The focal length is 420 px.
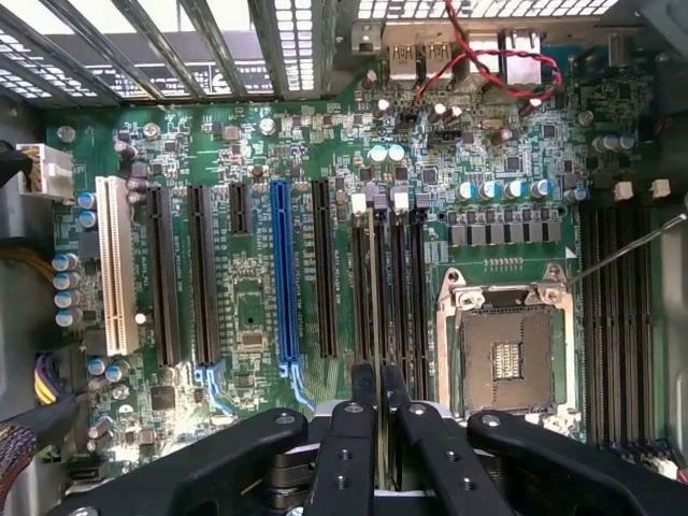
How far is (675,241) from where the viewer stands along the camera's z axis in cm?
22.9

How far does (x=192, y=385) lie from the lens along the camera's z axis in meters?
0.221

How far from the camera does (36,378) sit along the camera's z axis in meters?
0.184

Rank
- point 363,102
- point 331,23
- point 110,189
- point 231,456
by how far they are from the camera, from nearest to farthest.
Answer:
point 231,456
point 331,23
point 110,189
point 363,102

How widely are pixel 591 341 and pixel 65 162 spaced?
0.289 metres

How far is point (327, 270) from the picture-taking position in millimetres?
217

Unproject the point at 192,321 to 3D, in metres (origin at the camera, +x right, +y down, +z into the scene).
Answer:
(-0.078, 0.031, 0.219)

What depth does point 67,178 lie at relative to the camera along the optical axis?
0.206 meters

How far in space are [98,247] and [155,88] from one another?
0.084 m

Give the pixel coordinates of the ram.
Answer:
[375, 291]

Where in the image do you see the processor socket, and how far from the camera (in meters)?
[502, 349], 0.229 meters

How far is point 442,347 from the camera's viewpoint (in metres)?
0.226

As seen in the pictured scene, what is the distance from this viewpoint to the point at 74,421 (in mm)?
168

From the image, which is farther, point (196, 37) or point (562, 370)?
point (562, 370)

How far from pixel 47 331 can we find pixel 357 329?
0.517 ft

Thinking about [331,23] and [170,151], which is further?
[170,151]

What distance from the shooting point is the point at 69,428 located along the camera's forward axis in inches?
6.50

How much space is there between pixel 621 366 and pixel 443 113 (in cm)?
17.1

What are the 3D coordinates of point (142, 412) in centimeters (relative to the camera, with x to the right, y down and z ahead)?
(-10.5, 7.8, 22.0)
